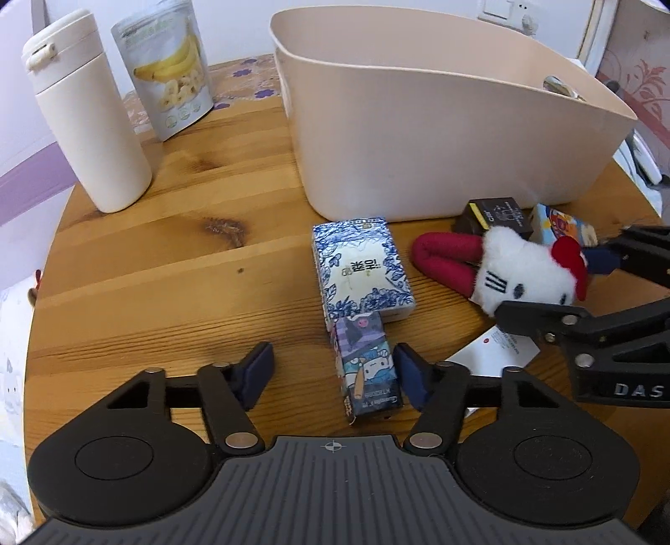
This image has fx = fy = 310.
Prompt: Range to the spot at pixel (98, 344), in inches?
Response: That's 6.4 in.

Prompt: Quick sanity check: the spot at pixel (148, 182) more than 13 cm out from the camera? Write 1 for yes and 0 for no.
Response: 1

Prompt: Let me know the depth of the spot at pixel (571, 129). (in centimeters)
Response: 13.6 cm from the camera.

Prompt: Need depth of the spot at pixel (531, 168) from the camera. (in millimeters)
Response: Approximately 169 mm.

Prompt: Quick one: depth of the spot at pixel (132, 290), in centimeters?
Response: About 18.6 cm from the camera.

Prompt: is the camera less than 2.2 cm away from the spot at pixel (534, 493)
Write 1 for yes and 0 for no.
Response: 0

